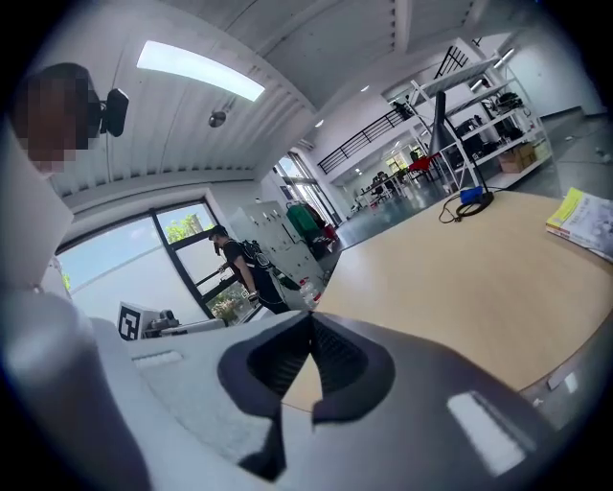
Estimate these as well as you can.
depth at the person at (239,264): 60.0 in
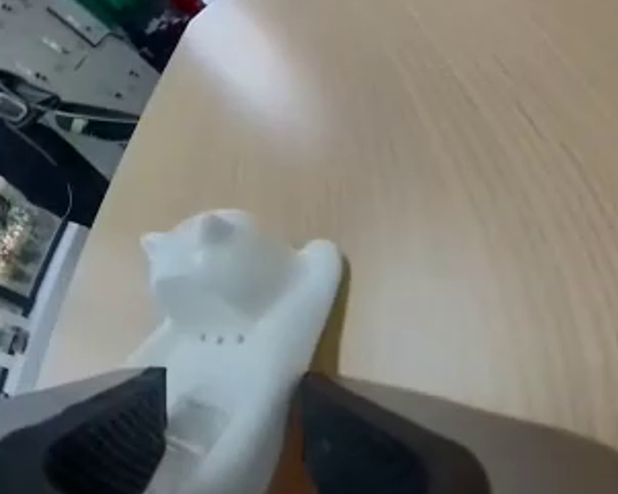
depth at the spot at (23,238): 57.9 in
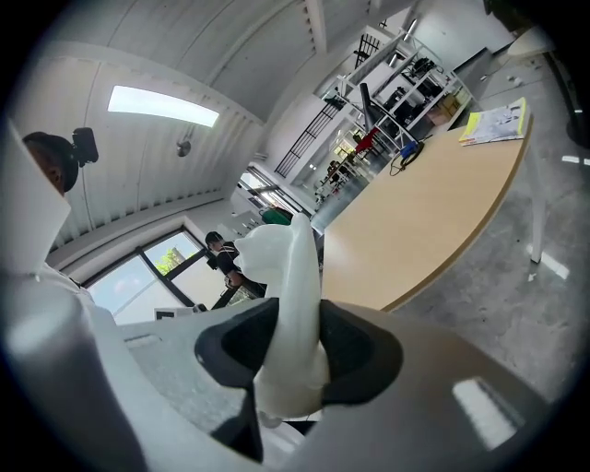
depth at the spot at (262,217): 130.0 in
